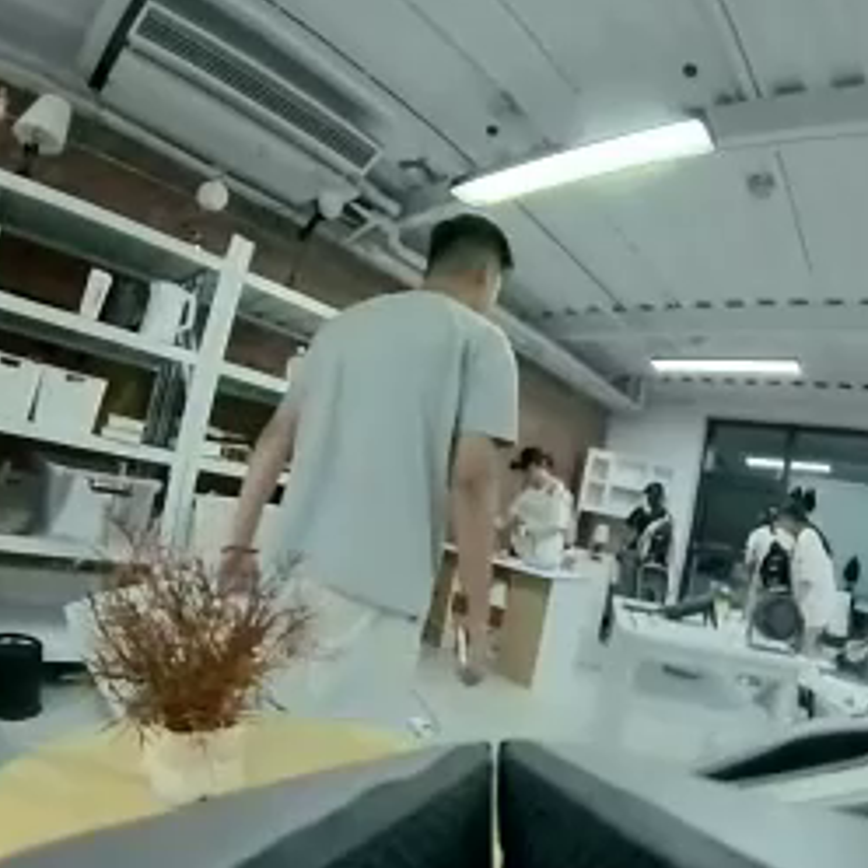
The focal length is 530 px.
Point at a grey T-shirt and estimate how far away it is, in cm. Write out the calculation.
Position in the image: (404, 372)
Edges: (316, 578), (457, 301)
Apparent span = sqrt((457 - 316)^2 + (578 - 301)^2) = 311 px
Actual span ≈ 57.0 cm
Depth = focal length * actual span / apparent span = 530 * 57.0 / 311 = 97.1 cm
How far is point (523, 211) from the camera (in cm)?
307.0
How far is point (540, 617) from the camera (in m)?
3.258
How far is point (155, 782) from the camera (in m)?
0.407
